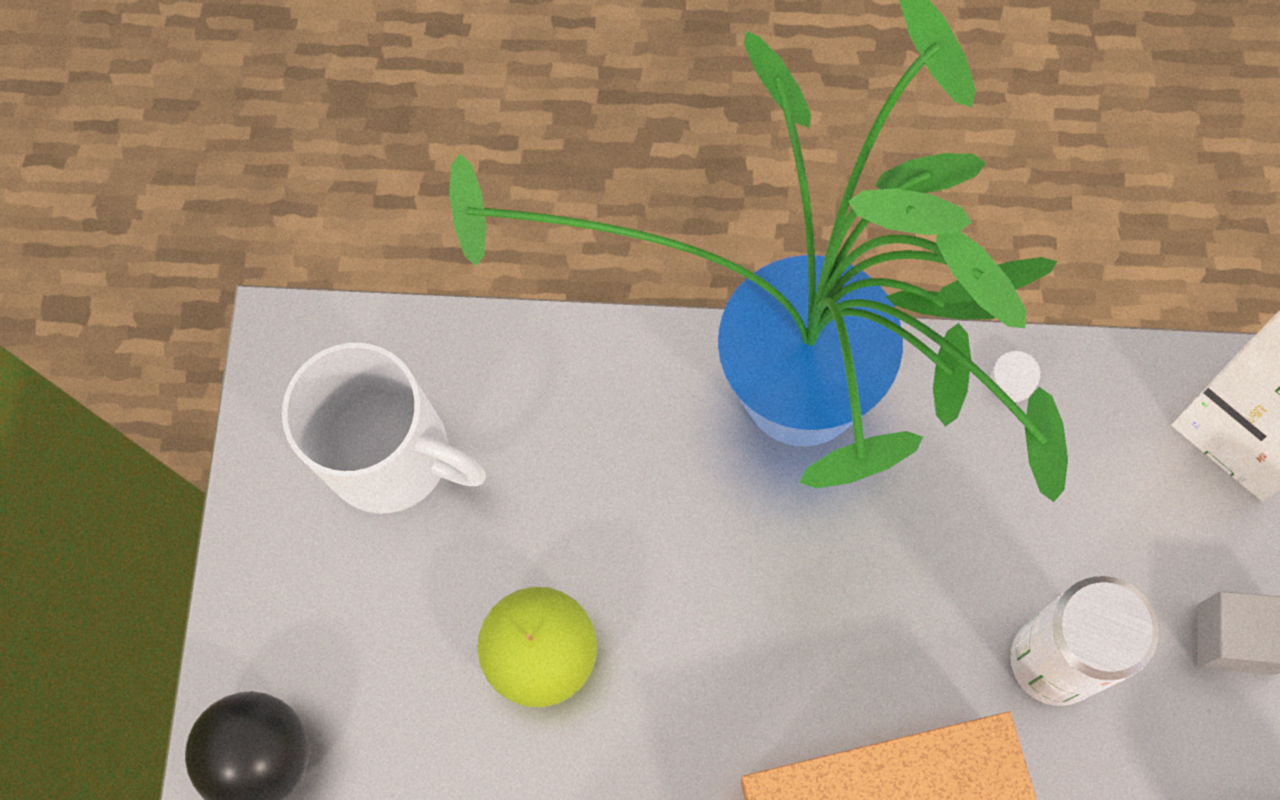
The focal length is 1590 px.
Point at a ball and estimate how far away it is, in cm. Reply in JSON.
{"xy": [247, 749], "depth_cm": 87.3}
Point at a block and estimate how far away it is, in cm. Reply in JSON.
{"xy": [1239, 633], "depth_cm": 88.3}
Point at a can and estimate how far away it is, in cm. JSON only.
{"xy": [1085, 641], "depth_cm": 80.0}
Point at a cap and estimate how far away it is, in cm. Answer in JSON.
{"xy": [1016, 375], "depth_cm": 96.3}
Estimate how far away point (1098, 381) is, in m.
0.977
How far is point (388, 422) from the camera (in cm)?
98.9
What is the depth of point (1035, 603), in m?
0.940
